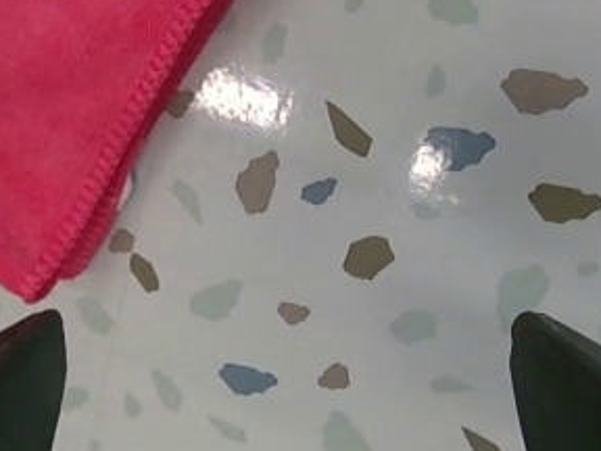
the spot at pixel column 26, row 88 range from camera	241 mm
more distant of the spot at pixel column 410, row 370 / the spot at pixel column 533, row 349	the spot at pixel column 410, row 370
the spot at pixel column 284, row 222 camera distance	247 mm
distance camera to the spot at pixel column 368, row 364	253 mm
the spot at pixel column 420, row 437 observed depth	255 mm
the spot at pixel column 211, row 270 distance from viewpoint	259 mm
